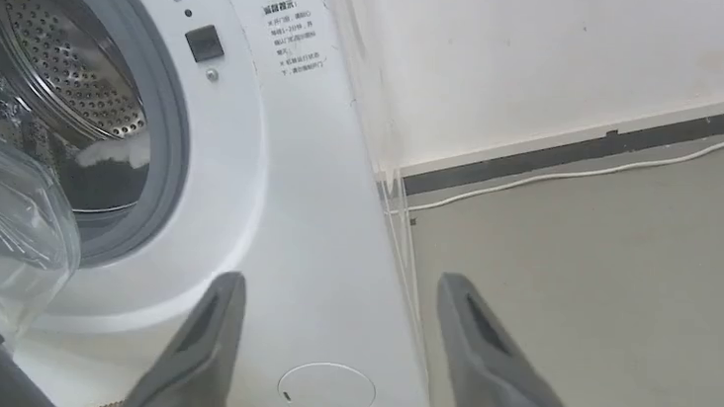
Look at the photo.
the steel drum at (33, 55) camera depth - 637 mm.
depth reading for the spot at (521, 109) - 917 mm.
the spot at (411, 392) distance from lens - 536 mm.
3D dist the steel drum at (33, 55) to the spot at (684, 95) - 1042 mm.
measured depth of the spot at (136, 32) - 346 mm.
the spot at (320, 391) camera range - 535 mm.
depth to the spot at (585, 293) - 699 mm.
the spot at (419, 125) range from camera - 936 mm.
